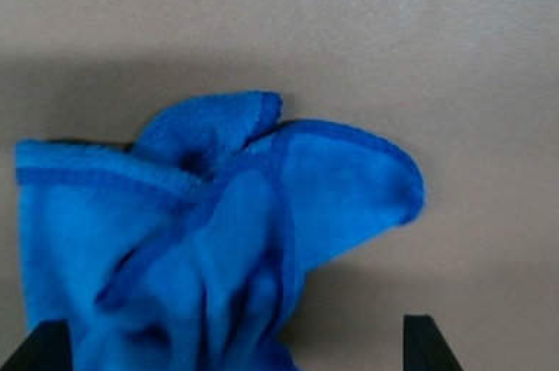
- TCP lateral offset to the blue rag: 0.7in to the left.
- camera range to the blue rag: 6.3in.
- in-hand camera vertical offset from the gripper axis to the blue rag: 1.0in up.
